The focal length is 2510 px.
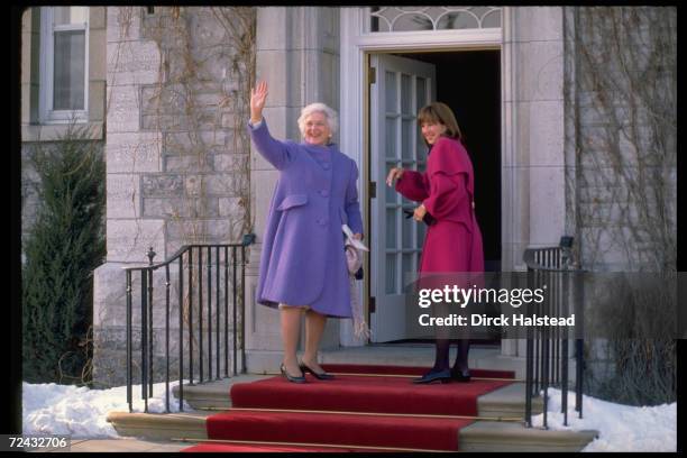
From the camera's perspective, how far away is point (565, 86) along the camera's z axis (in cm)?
1497

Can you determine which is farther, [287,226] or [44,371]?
[44,371]

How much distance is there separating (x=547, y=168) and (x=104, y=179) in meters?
5.56

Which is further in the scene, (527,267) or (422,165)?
(422,165)

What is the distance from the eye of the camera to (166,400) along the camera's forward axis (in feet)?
46.7

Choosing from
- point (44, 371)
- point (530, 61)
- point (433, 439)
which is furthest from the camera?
point (44, 371)

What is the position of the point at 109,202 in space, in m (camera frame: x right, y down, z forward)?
(-1.58, -0.18, 16.98)

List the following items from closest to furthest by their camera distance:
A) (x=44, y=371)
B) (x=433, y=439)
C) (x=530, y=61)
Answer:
(x=433, y=439), (x=530, y=61), (x=44, y=371)

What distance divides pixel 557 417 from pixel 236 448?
1.67 meters

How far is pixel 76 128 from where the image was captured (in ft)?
65.9

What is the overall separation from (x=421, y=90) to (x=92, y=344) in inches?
123

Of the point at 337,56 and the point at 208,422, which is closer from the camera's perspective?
the point at 208,422

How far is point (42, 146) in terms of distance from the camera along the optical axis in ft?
66.0

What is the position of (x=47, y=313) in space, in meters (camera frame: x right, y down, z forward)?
(-2.25, 0.65, 19.13)

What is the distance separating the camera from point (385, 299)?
55.0ft

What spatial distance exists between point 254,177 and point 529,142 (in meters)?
1.97

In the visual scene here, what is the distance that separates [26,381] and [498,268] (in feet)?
13.8

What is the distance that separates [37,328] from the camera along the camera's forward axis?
19211 mm

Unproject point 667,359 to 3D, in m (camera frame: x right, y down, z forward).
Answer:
(1.88, 0.76, 14.60)

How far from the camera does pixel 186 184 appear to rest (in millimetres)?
16593

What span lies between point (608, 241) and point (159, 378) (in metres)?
3.45

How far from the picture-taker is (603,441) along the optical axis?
12.4 metres

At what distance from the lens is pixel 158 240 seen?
16.7 metres
